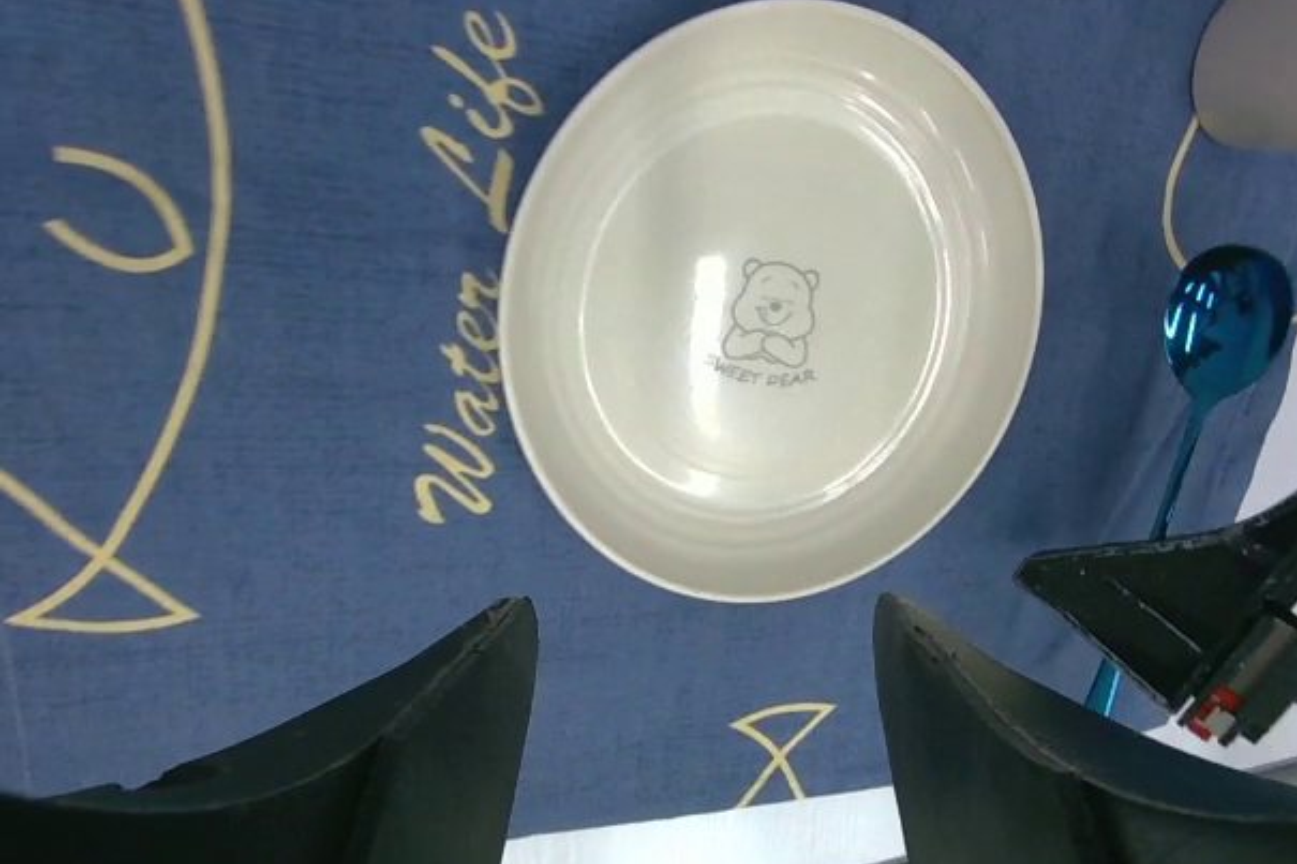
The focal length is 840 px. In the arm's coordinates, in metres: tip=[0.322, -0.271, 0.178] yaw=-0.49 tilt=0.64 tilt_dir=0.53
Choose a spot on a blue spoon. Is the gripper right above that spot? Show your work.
Blue spoon: pixel (1227, 322)
Going straight down, the gripper lands at: (550, 437)
Offset right in the image: about 0.233 m
Offset up in the image: about 0.030 m
Image right, in the arm's axes = (cos(yaw), sin(yaw)) = (cos(-0.49), sin(-0.49)) = (0.882, -0.471)
Image up, in the arm's axes = (-sin(yaw), cos(yaw)) = (0.471, 0.882)
Move = offset right * image right + offset up * image up = 0.233 * (0.882, -0.471) + 0.030 * (0.471, 0.882) = (0.220, -0.083) m
Target = tip + move = (0.322, -0.271) + (0.220, -0.083) = (0.542, -0.354) m
Length of the move = sqrt(0.220^2 + (-0.083)^2) = 0.235 m
Lined up (within 0.02 m)? 0.235 >= 0.02, so no
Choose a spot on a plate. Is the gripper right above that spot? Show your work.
Plate: pixel (774, 275)
Going straight down, the gripper lands at: (550, 437)
Offset right in the image: about 0.085 m
Offset up in the image: about 0.047 m
Image right, in the arm's axes = (cos(yaw), sin(yaw)) = (cos(-0.49), sin(-0.49)) = (0.882, -0.471)
Image up, in the arm's axes = (-sin(yaw), cos(yaw)) = (0.471, 0.882)
Move = offset right * image right + offset up * image up = 0.085 * (0.882, -0.471) + 0.047 * (0.471, 0.882) = (0.097, 0.001) m
Target = tip + move = (0.322, -0.271) + (0.097, 0.001) = (0.419, -0.270) m
Length of the move = sqrt(0.097^2 + 0.001^2) = 0.097 m
Lined up (within 0.02 m)? 0.097 >= 0.02, so no
